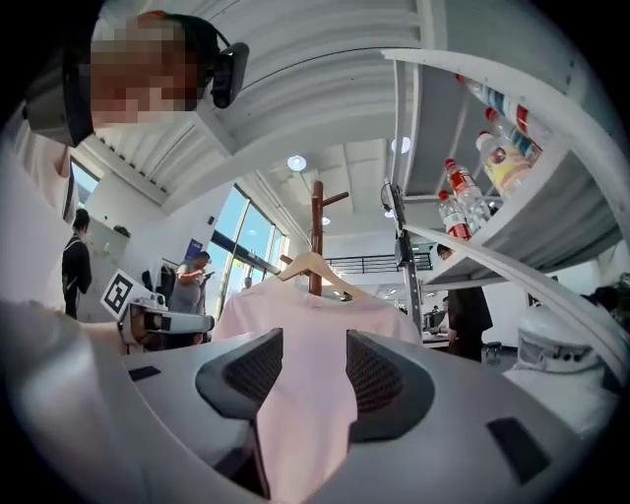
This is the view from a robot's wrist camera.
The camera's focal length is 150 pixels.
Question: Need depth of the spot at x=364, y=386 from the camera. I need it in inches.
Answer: 2.9 inches

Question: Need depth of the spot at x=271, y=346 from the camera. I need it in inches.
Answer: 3.2 inches

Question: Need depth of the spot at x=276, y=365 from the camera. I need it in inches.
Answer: 3.4 inches

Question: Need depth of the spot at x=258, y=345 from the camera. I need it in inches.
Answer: 2.7 inches

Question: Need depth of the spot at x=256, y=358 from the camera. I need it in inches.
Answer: 2.6 inches

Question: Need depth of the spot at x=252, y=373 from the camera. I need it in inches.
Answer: 2.4 inches

